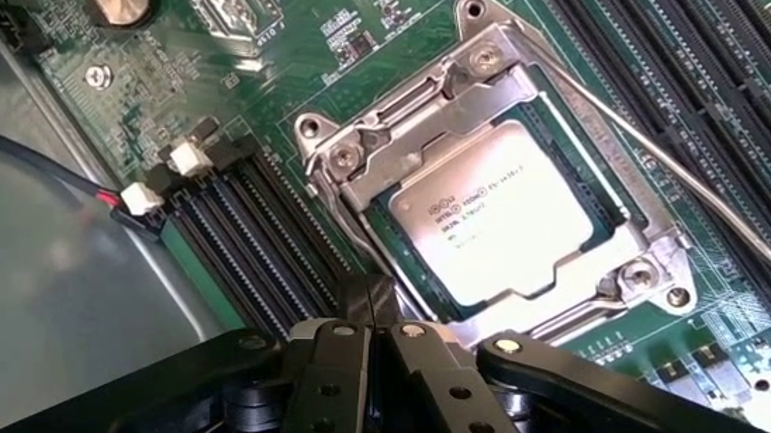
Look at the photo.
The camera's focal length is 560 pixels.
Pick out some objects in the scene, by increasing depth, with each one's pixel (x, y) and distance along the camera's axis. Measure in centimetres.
- black memory slot: [276, 191], 16.6 cm
- black memory slot: [317, 290], 16.8 cm
- black memory slot: [272, 249], 16.8 cm
- black memory slot: [227, 234], 17.0 cm
- black memory slot: [232, 255], 17.1 cm
- black memory slot: [214, 257], 17.2 cm

